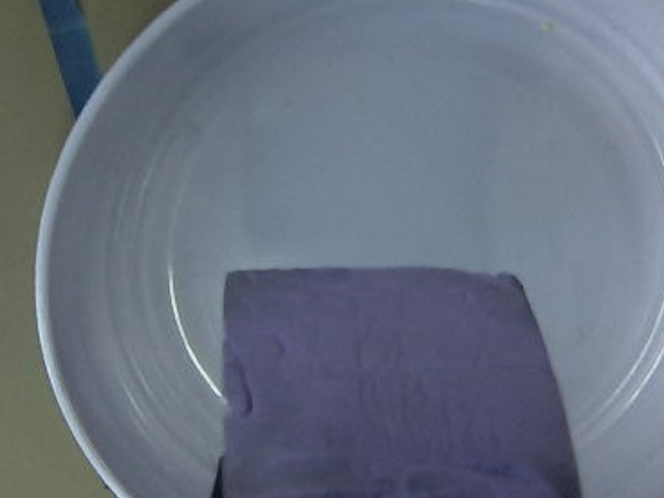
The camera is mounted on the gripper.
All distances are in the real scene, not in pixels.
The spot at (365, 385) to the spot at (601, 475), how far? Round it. Approx. 15 centimetres.
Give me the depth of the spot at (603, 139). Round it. Approx. 23 centimetres.
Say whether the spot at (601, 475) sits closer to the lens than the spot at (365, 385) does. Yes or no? No.
